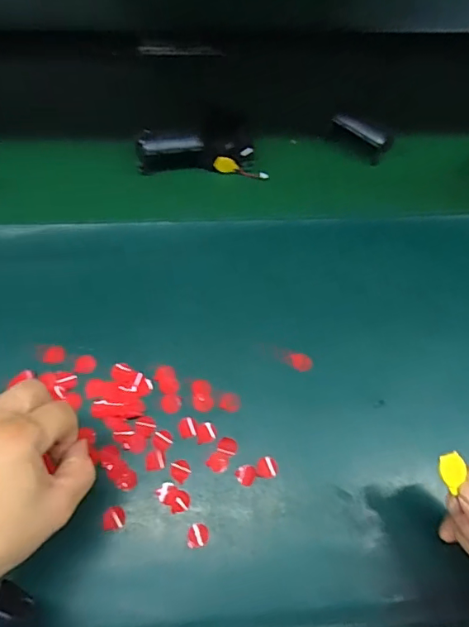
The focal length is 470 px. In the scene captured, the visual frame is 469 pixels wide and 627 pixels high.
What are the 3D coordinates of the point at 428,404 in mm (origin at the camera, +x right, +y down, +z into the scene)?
(171, 80, 410)

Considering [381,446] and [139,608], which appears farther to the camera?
[381,446]

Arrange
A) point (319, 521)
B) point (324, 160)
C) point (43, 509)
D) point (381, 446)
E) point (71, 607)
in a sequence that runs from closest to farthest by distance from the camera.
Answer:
point (43, 509)
point (71, 607)
point (319, 521)
point (381, 446)
point (324, 160)

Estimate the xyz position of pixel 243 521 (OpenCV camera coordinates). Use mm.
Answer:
(7, 156, 350)

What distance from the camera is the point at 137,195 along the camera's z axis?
1.906 feet

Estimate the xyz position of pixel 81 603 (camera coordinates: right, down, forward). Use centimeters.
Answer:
(-10.3, 19.5, 31.4)

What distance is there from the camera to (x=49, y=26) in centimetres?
91.3

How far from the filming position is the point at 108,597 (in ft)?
1.05

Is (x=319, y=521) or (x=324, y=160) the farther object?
(x=324, y=160)

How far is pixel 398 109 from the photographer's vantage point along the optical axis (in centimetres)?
83.4

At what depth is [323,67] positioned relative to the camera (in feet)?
2.78

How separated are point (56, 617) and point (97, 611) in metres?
0.03

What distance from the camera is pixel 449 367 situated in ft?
1.40

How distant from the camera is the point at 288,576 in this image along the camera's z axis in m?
0.34

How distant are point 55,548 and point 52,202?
0.39 m

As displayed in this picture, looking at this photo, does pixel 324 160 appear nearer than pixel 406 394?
No

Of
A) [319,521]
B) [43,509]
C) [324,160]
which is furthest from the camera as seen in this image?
[324,160]

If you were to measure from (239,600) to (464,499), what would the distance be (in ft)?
0.56

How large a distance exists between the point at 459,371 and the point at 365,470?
0.13 m

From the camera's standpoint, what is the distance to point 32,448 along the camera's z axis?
0.870 ft

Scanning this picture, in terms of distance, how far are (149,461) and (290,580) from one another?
0.14 m

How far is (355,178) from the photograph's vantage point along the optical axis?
21.24 inches

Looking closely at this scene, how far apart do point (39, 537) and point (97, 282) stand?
0.24 m
